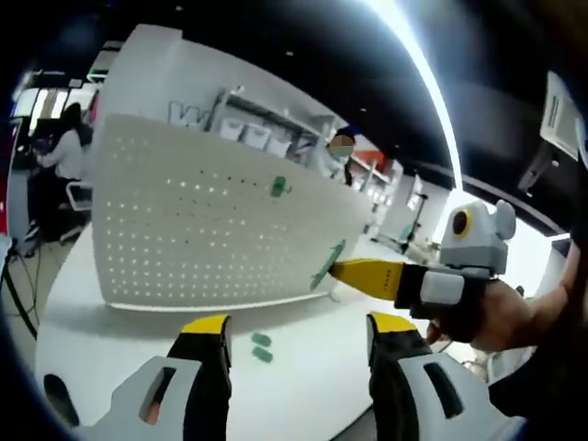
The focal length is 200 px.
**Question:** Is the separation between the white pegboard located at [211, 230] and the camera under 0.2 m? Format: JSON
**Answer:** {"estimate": false}

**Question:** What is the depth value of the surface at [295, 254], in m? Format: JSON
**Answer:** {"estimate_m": 0.493}

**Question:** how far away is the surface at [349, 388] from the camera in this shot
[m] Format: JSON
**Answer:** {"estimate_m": 0.296}

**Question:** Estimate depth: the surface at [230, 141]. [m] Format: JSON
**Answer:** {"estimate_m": 0.291}

